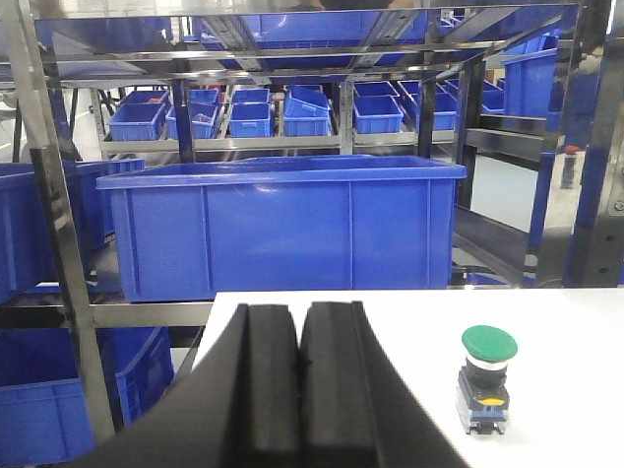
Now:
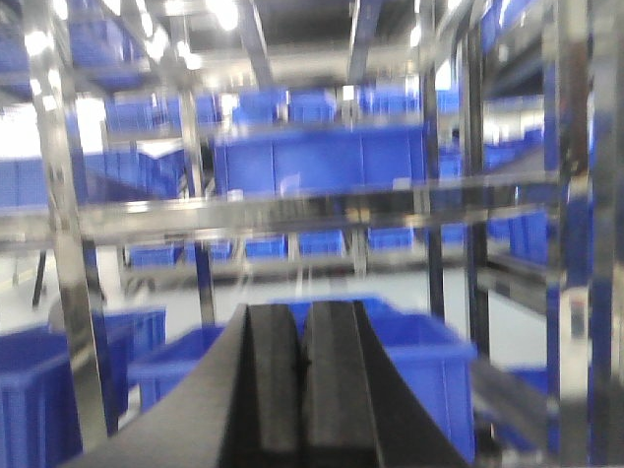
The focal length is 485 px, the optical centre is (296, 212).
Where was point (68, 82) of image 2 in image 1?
out of view
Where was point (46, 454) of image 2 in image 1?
[15, 263]
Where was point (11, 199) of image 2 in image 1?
out of view
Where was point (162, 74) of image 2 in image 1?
out of view
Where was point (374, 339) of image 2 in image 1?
on the gripper
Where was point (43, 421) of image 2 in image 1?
[10, 229]
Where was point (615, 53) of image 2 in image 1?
out of view
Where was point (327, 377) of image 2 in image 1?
on the gripper
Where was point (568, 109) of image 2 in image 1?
out of view
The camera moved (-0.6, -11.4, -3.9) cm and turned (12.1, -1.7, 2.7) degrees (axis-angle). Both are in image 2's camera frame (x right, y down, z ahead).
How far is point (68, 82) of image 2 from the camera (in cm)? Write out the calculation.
In image 1: out of view, so can't triangulate
Depth ≈ 64.3 cm
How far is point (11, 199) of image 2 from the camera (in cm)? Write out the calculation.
In image 1: out of view, so can't triangulate
Depth ≈ 105.7 cm
